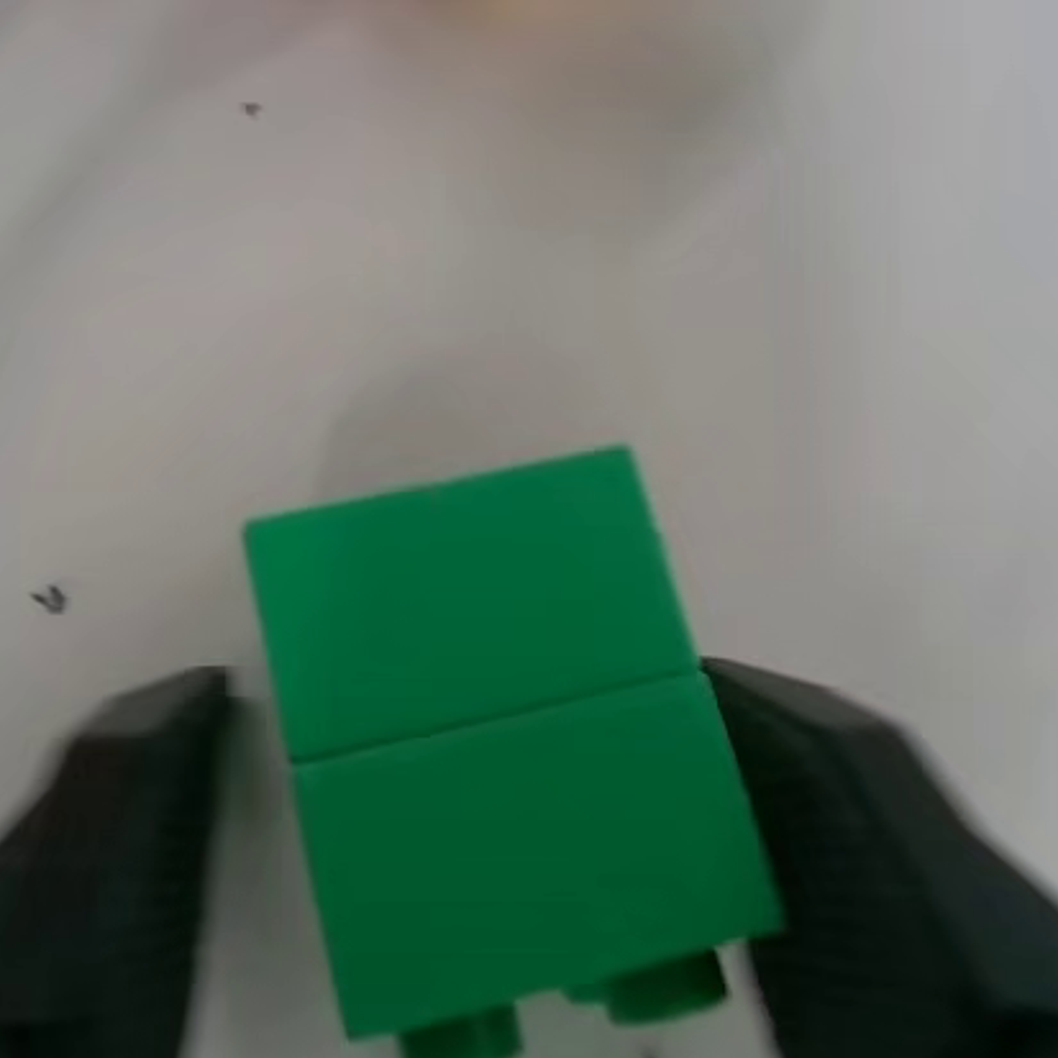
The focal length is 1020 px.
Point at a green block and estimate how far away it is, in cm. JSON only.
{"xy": [490, 595], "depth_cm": 8.3}
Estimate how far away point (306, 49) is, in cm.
12.8
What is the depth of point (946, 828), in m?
0.070
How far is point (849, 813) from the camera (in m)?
0.074
